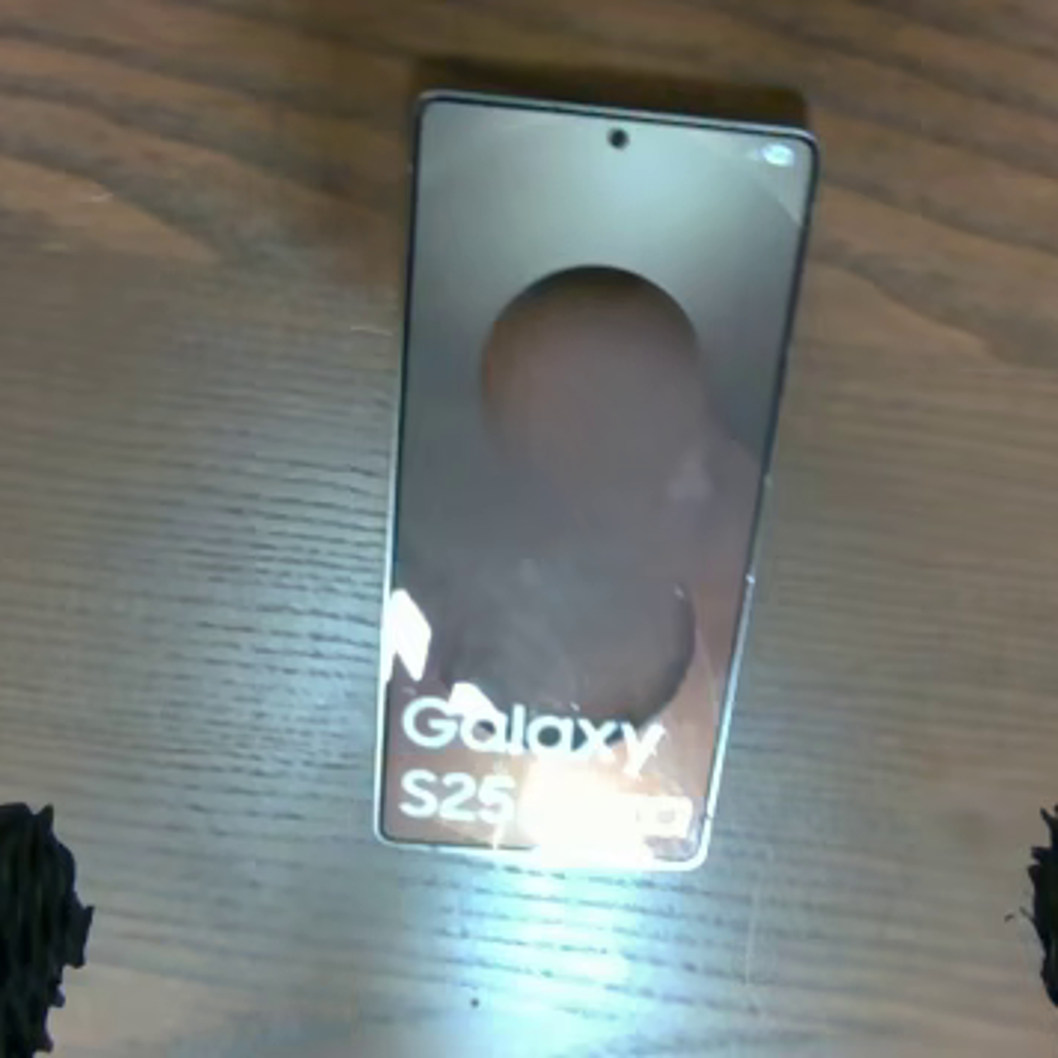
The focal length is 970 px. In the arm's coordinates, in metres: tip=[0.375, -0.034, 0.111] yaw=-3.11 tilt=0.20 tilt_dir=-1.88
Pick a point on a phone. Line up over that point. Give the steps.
Phone: pixel (595, 476)
Where the gripper would land: (508, 539)
Gap right in the picture: about 0.018 m
Gap up in the picture: about 0.012 m
Picture right, in the arm's axes = (cos(yaw), sin(yaw)) = (cos(-3.11), sin(-3.11)) = (-1.000, -0.032)
Picture up, in the arm's axes = (-sin(yaw), cos(yaw)) = (0.032, -1.000)
Move = gap right * picture right + gap up * picture up = 0.018 * (-1.000, -0.032) + 0.012 * (0.032, -1.000) = (-0.018, -0.013) m
Target = tip + move = (0.375, -0.034) + (-0.018, -0.013) = (0.357, -0.047) m
Length of the move = sqrt((-0.018)^2 + (-0.013)^2) = 0.022 m
Already lined up (within 0.02 m)? 0.022 >= 0.02, so no
